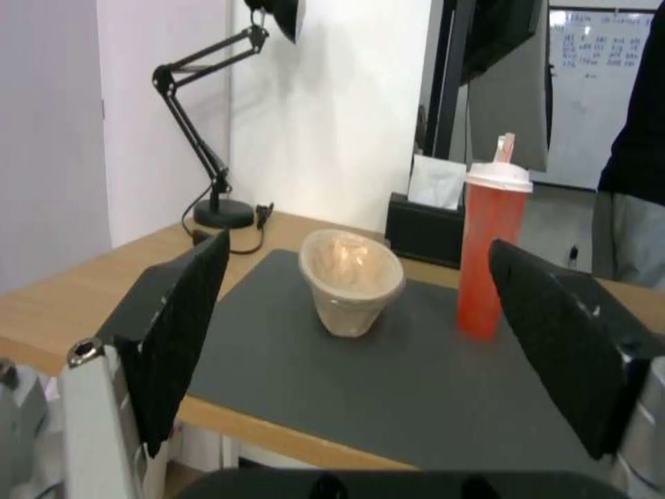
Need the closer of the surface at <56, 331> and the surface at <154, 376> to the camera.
The surface at <154, 376>.
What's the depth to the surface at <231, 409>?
12.7 in.
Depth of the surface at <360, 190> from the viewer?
36.6 in.
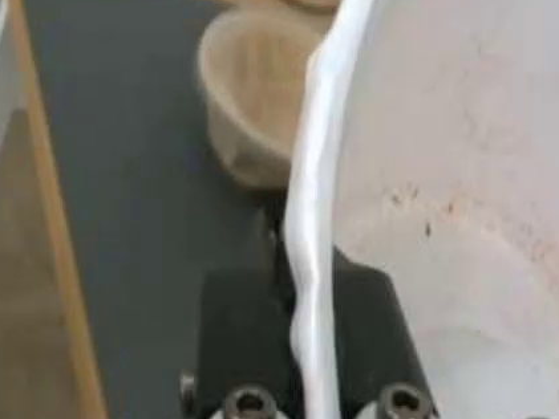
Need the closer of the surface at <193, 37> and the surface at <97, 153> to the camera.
The surface at <97, 153>.
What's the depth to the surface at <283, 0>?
32.0 in.
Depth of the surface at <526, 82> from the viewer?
7.7 in.
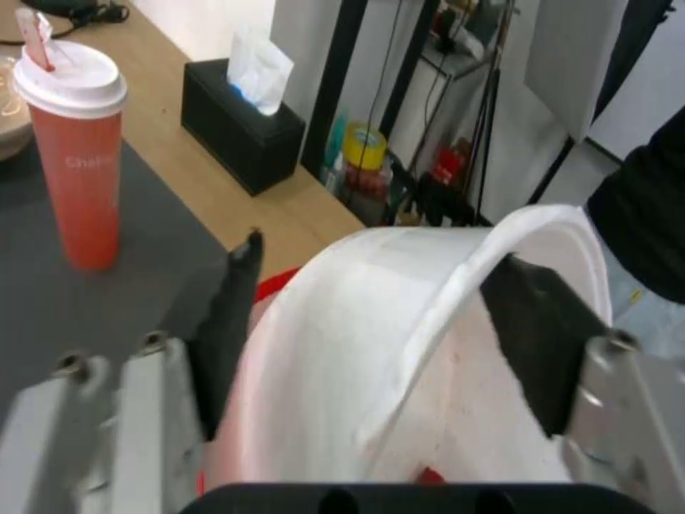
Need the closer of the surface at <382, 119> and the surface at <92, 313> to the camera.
The surface at <92, 313>.
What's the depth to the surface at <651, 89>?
72.7 in.
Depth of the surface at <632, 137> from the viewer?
76.2 in.
